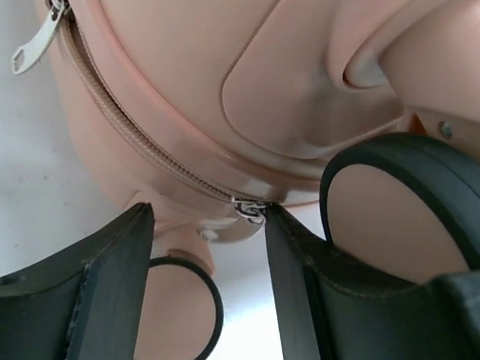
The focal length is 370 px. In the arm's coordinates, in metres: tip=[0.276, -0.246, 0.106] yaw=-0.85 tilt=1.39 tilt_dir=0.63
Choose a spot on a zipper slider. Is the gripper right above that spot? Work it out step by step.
Zipper slider: at (250, 210)
Spot straight below the gripper: (209, 210)
Offset right in the image ≈ 0.011 m
Offset up in the image ≈ -0.002 m
Image right, in the arm's axes = (cos(yaw), sin(yaw)) = (cos(-0.85), sin(-0.85)) = (0.660, -0.751)
Image up, in the arm's axes = (-sin(yaw), cos(yaw)) = (0.751, 0.660)
Move = offset right × image right + offset up × image up = 0.011 × (0.660, -0.751) + (-0.002) × (0.751, 0.660) = (0.006, -0.010) m
Target = tip + move = (0.276, -0.246) + (0.006, -0.010) = (0.282, -0.256) m
Distance to move = √(0.006² + (-0.010)²) = 0.012 m
Lined up (within 0.02 m)? 0.012 < 0.02, so yes
